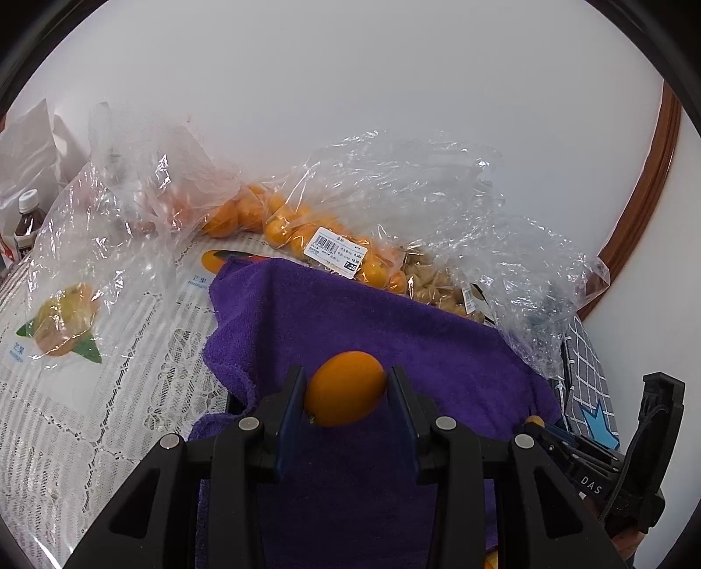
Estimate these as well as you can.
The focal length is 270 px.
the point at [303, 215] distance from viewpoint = 275 mm
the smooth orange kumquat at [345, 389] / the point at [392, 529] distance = 100 mm
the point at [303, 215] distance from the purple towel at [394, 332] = 154 mm
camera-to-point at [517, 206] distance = 374 mm
